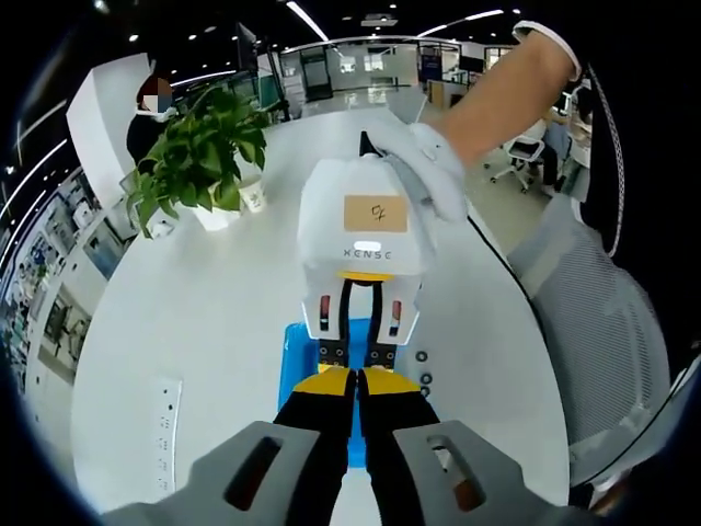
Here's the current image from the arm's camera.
Q: In the actual world, point <158, 282> is how far from point <342, 293>? Use cm. Answer in JSON.
A: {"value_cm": 55.9}
Q: In the actual world, point <357, 329> is how far from point <286, 130>? Use cm. Answer in JSON.
A: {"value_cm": 128.8}
Q: In the actual world, point <203, 124> is how far from point <170, 317>? Use cm. Answer in JSON.
A: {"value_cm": 40.7}
Q: Please report the distance between the lens and point <158, 282>. Use cm. Answer in JSON.
A: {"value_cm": 43.0}
Q: Determine whether point <170, 317> is positioned farther from the camera than point <286, 130>. Answer in JSON.
A: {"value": false}
Q: Check if point <203, 124> is closer to camera than point <505, 327>. Answer in JSON.
A: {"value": false}
Q: Say whether point <342, 293> sits closer to the lens than point <357, 329> does. Answer in JSON.
A: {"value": true}
